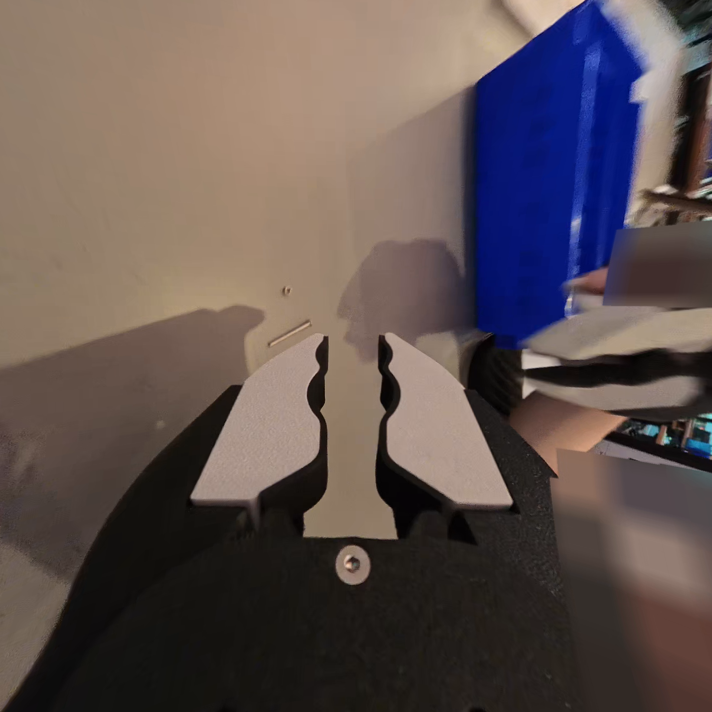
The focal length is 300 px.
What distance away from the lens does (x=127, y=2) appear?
0.455ft

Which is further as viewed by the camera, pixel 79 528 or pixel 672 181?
pixel 672 181

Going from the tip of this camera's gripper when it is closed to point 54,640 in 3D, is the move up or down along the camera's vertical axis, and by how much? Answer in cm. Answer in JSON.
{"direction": "down", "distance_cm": 5.0}

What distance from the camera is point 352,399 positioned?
265 mm

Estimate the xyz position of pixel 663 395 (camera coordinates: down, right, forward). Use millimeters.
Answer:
(22, 170, 165)

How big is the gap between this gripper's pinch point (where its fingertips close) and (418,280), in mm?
182

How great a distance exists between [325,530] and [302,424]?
22.9cm

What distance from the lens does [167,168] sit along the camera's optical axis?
0.157 meters

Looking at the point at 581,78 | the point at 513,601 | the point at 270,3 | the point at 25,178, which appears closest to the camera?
the point at 513,601

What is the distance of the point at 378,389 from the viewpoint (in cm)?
28.5

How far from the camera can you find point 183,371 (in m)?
0.176

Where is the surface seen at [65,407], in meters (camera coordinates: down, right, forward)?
(0.025, -0.142, 0.146)

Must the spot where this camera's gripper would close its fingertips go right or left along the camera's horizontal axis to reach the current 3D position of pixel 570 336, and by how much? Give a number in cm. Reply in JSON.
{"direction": "right", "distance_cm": 11.0}

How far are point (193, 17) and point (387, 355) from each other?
0.669 ft

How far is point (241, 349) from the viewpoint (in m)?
0.197

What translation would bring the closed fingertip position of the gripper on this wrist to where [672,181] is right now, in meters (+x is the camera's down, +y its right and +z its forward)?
(-0.735, 1.348, 1.126)

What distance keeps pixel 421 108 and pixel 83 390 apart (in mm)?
330

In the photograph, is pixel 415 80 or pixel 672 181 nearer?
pixel 415 80

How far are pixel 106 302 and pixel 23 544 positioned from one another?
0.121 m

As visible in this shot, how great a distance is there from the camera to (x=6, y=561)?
0.139 m

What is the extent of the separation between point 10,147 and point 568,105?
14.57 inches

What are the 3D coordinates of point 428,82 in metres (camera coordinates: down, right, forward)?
(-0.246, 0.065, 0.268)

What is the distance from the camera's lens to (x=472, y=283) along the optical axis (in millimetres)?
365

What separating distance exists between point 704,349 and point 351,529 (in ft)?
0.923

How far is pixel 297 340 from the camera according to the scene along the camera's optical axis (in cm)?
22.2

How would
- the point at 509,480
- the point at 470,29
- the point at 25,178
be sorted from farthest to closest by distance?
the point at 470,29
the point at 25,178
the point at 509,480

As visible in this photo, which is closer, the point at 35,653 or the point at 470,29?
the point at 35,653
